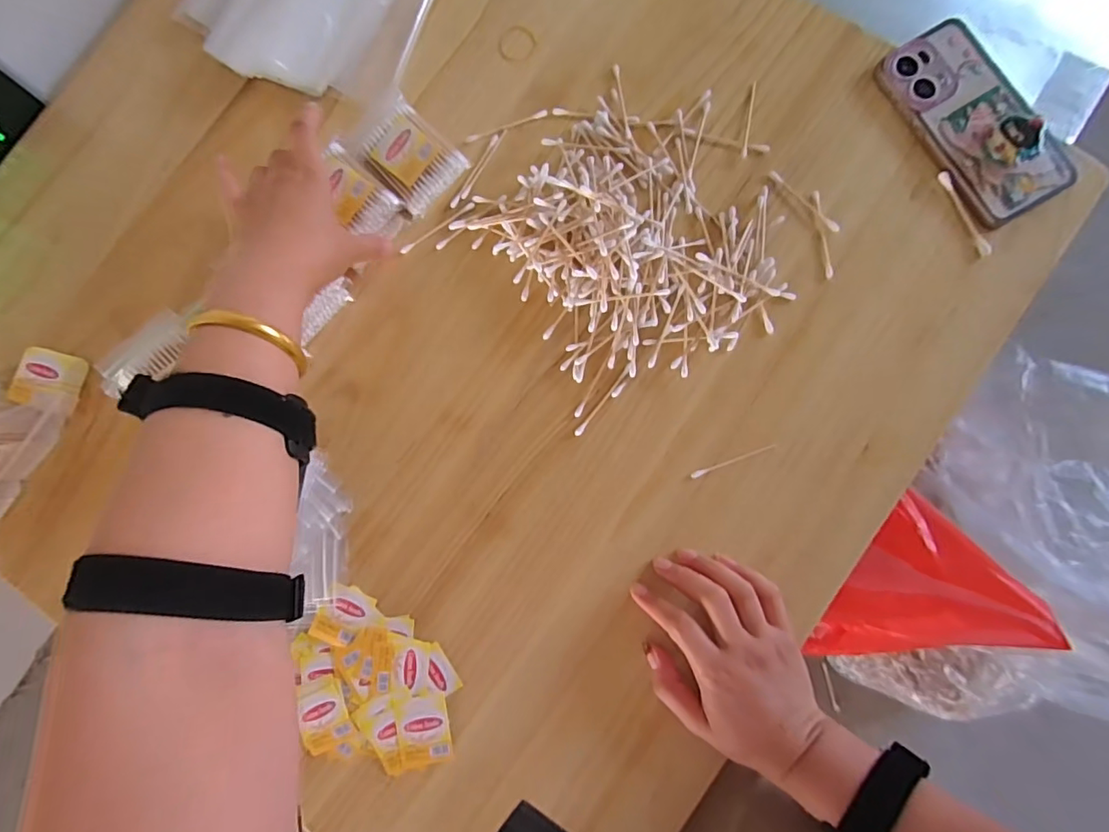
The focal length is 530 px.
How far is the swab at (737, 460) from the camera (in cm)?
41.4
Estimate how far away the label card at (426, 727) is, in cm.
40.6
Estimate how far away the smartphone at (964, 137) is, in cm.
42.1
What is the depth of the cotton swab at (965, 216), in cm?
42.2
